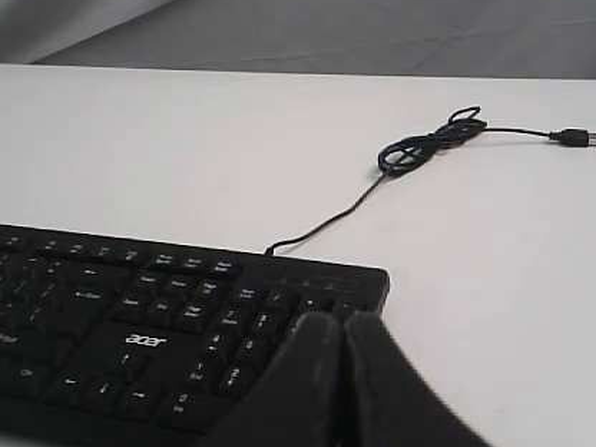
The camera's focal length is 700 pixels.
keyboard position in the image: <90, 325>
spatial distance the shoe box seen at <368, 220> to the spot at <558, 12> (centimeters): No shoe box in this image.
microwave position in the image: Not found.
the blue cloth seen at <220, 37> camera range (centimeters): Not visible.
